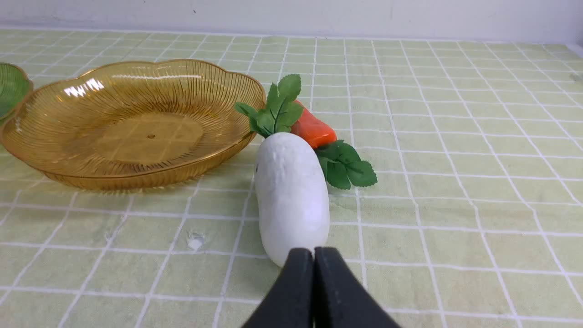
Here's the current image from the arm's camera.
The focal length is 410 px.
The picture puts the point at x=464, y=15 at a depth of seventy-two centimetres.
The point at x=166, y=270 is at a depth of thirty centimetres.
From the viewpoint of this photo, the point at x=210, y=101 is fifty-one centimetres away.
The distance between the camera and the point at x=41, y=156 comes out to thirty-nine centimetres.
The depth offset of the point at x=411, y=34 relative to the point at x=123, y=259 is forty-four centimetres.
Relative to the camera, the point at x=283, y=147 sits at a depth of thirty-three centimetres.
